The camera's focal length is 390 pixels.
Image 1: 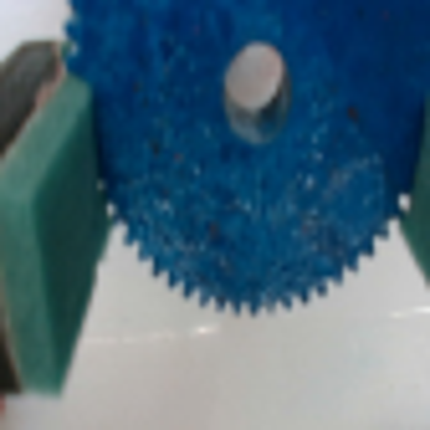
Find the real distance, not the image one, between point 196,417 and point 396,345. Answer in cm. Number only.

18.7

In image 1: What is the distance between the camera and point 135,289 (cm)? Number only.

29.6

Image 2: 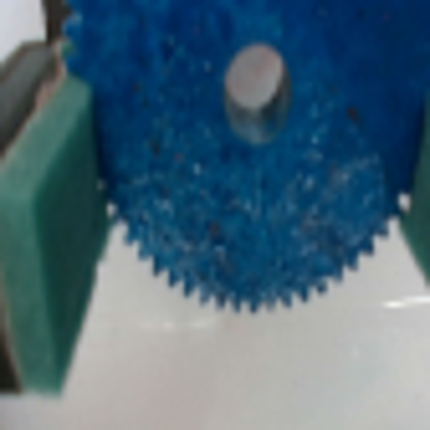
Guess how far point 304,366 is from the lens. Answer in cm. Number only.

32.0

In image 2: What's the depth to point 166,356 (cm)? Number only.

33.9

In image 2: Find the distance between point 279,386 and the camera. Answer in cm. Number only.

32.1

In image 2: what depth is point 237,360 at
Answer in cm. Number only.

33.2

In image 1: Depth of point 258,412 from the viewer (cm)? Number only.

31.9

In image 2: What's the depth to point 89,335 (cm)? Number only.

33.6

